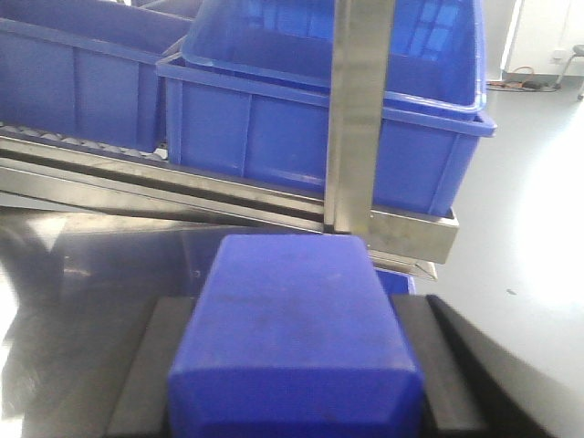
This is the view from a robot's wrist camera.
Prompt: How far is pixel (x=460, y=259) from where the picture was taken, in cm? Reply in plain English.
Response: Somewhere near 183.1 cm.

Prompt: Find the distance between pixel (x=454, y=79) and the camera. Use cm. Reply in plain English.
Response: Estimated at 74.4 cm.

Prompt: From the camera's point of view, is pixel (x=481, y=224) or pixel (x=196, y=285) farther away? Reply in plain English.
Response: My answer is pixel (x=481, y=224).

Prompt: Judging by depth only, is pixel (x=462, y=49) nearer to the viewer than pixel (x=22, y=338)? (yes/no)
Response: no

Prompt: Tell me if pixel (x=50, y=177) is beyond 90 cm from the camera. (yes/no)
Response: no

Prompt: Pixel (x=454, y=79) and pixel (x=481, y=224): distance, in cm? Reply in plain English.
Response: Best guess: 150.0 cm.

